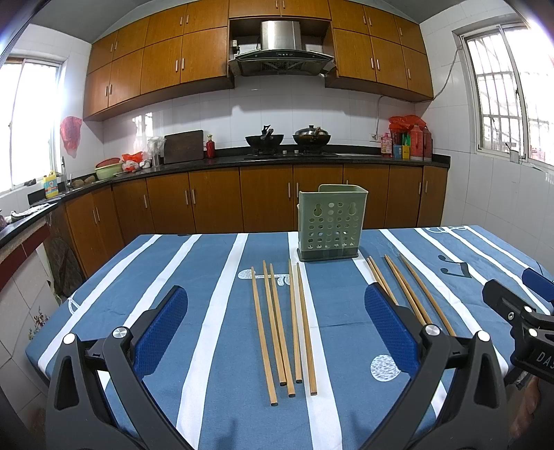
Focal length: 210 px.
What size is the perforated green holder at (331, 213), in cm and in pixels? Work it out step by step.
True size ≈ 15.5 cm
Edge pixels: (332, 184), (333, 258)
Size in pixels = √((333 - 332)² + (258 - 184)²) = 74 px
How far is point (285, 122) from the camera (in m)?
1.878
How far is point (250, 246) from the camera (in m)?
0.496
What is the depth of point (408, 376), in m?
0.162
